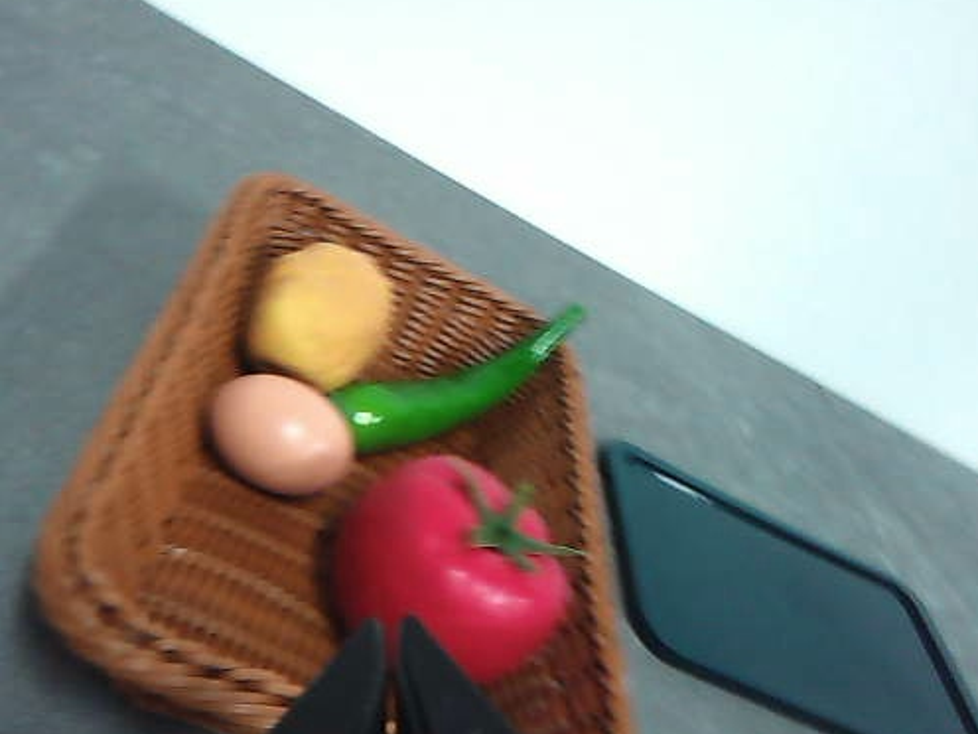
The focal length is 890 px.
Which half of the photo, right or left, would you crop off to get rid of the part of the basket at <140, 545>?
left

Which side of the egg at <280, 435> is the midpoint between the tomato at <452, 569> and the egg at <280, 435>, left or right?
right

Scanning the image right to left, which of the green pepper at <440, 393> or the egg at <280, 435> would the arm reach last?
the egg

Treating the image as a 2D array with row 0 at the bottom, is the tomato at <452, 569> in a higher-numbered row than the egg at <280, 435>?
no

